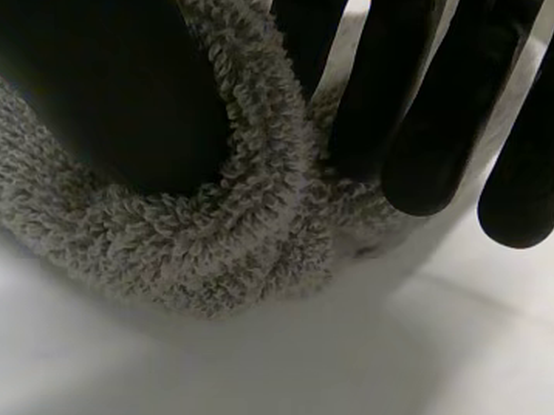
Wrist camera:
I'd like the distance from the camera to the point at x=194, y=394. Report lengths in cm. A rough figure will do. The depth is 13 cm.
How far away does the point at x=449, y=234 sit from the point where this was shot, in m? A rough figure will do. Roughly 0.22 m from the viewpoint.
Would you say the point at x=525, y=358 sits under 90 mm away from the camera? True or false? False
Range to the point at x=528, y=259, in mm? Close to 230 mm.
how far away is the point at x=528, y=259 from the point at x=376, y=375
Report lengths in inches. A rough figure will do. It's about 4 in.
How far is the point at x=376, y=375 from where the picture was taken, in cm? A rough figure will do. Roughly 15 cm from the viewpoint.
